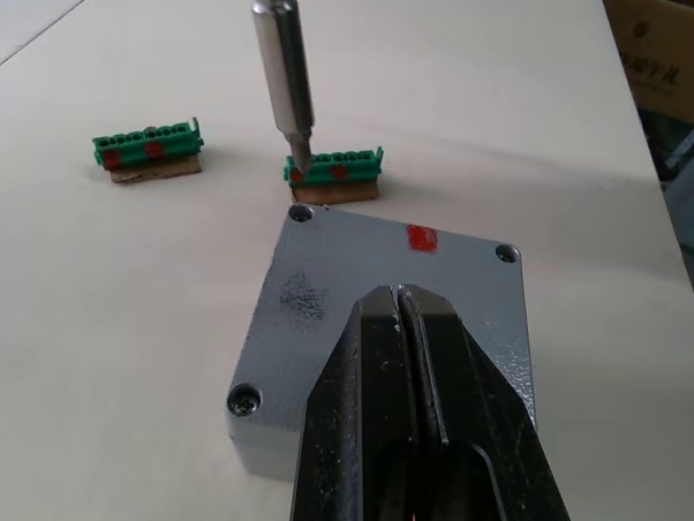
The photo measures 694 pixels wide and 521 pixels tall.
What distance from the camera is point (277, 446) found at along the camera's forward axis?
118mm

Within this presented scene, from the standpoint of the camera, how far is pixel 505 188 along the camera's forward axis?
0.823 feet

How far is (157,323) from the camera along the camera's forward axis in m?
0.18

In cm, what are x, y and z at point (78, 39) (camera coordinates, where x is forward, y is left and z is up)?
(28.2, 16.6, 13.6)

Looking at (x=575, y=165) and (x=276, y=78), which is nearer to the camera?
(x=276, y=78)

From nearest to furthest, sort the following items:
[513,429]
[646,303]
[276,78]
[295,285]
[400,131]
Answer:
1. [513,429]
2. [276,78]
3. [295,285]
4. [646,303]
5. [400,131]

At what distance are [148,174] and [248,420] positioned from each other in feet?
0.51

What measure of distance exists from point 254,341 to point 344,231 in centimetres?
4.7

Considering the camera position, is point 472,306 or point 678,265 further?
point 678,265

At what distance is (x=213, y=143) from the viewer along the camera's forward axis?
243mm

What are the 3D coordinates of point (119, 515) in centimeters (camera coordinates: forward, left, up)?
(13.9, 7.0, -7.9)

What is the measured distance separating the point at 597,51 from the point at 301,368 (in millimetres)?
379

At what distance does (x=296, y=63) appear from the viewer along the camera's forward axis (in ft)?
0.32

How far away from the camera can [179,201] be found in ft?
0.71

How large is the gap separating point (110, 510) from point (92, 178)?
14.9cm

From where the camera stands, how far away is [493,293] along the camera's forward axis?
0.450 feet

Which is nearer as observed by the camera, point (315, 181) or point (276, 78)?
point (276, 78)

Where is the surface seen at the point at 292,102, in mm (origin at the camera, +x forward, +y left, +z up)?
(104, 12, 36)

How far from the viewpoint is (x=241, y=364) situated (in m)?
0.11

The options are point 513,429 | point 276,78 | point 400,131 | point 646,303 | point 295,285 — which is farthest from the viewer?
point 400,131

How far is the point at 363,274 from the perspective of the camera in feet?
0.45

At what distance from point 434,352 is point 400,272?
0.230 ft
